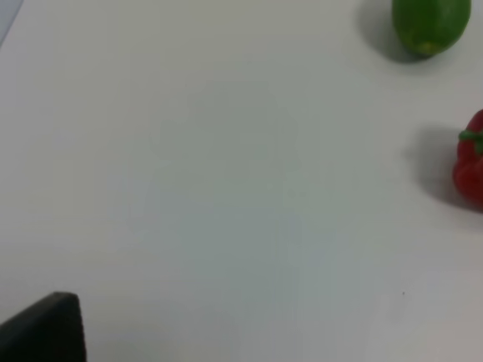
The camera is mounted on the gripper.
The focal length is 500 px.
the lime at (429, 25) vertical alignment error from the gripper's centerline, hand camera: Up 4.5 centimetres
lateral correction for the lime at (429, 25): Right
fingertip advance needed to reach the lime at (429, 25): 35.0 centimetres
